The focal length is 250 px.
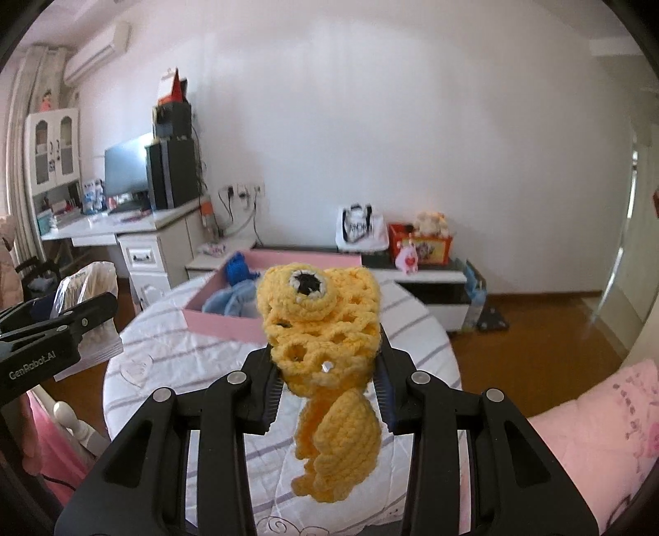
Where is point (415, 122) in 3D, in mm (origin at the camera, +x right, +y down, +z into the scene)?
(503, -807, 1199)

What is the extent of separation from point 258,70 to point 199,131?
1.712ft

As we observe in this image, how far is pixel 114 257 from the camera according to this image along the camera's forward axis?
167.6cm

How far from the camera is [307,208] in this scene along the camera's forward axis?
57.95 inches

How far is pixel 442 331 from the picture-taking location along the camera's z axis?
40.0cm

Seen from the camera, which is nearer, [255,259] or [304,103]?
[255,259]

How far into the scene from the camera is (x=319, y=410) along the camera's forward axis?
90mm

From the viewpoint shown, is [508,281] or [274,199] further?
[508,281]

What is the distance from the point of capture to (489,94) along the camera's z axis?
1045mm

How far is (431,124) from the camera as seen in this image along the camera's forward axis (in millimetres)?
1194

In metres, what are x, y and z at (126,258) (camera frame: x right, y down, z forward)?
(-1.068, -0.039, 1.051)

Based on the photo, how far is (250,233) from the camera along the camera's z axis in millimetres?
1553

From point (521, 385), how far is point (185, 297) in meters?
1.595

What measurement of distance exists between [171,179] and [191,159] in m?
0.221

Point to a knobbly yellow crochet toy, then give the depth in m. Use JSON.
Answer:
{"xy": [321, 326], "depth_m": 0.095}

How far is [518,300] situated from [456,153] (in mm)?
1368

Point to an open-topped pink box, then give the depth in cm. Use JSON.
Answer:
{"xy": [223, 320], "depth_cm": 35.1}

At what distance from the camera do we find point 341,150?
4.301 feet

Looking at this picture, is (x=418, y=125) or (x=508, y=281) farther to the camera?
(x=508, y=281)
